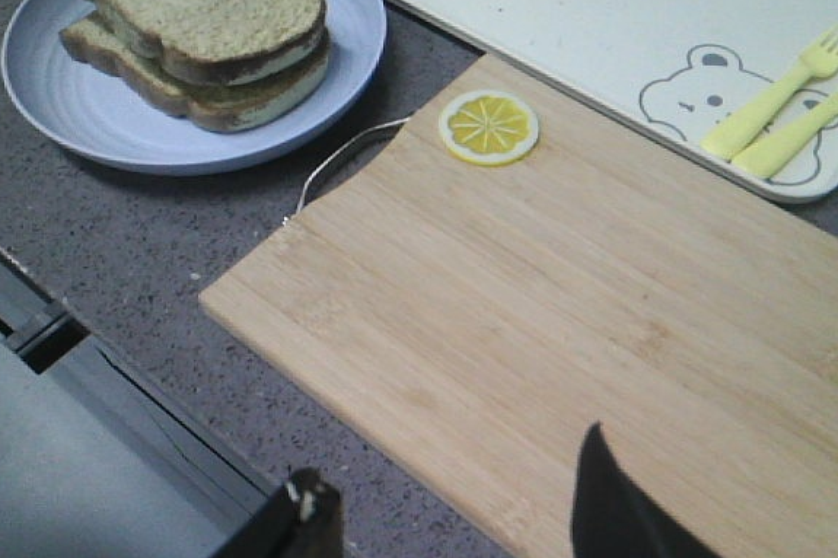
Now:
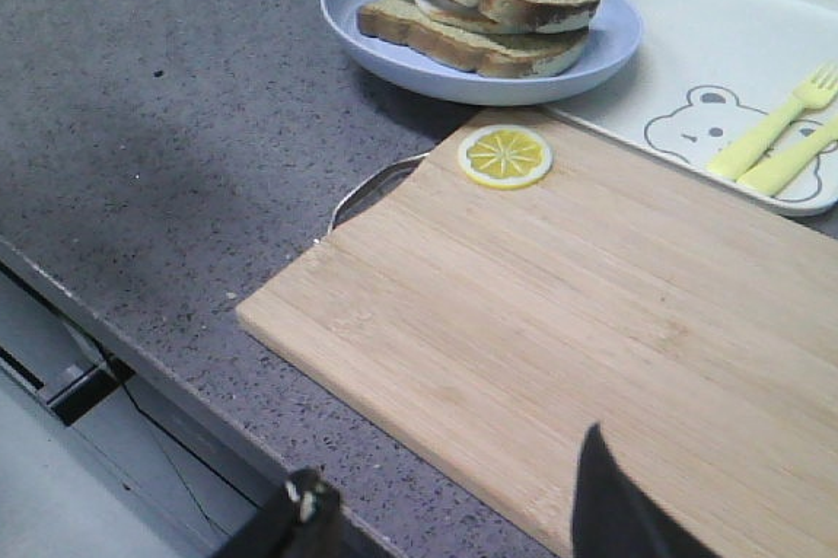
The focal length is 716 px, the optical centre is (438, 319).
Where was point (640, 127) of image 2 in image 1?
[635, 92]
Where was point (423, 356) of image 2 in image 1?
[394, 354]
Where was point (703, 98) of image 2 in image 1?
[704, 59]
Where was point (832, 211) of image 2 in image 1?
[829, 198]
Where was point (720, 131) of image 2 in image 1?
[719, 100]
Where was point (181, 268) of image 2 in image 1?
[143, 243]
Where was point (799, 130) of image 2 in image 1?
[803, 101]
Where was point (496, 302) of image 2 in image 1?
[472, 295]
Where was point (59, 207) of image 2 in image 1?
[11, 169]
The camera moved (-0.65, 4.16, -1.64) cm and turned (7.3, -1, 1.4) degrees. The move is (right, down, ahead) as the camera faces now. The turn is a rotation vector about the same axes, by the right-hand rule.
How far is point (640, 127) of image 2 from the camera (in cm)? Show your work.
In image 1: (635, 92)
Lens distortion: small
Without the rotation = (635, 92) rotated by (-7.3, 1, -1.4) degrees = (638, 183)
Shift in y = 183 - 127 = 56 px
Pixels from centre = 183 - 319 = -136 px
Depth = (focal length × move down - pixels from centre × move ahead) / shift = (716 × 4.16 - (-136) × (-1.64)) / 56 = (2978.56 - 223.04) / 56 = 2755.52 / 56 = 49.2 cm
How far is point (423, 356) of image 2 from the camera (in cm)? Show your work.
In image 1: (394, 354)
Lens distortion: small
Without the rotation = (394, 354) rotated by (-7.3, 1, -1.4) degrees = (408, 447)
Shift in y = 447 - 356 = 91 px
Pixels from centre = 447 - 319 = 128 px
Depth = (focal length × move down - pixels from centre × move ahead) / shift = (716 × 4.16 - 128 × (-1.64)) / 91 = (2978.56 - (-209.92)) / 91 = 3188.48 / 91 = 35.0 cm
